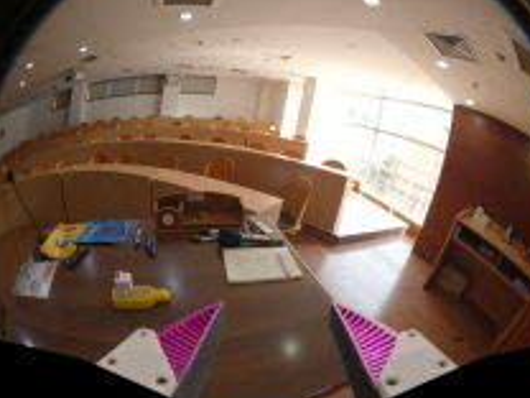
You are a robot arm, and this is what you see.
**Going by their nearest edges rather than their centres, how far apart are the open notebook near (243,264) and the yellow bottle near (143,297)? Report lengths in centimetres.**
20 cm

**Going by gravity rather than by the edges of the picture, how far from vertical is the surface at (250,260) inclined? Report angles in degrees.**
89°

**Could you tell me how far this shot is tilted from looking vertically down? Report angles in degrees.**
69°

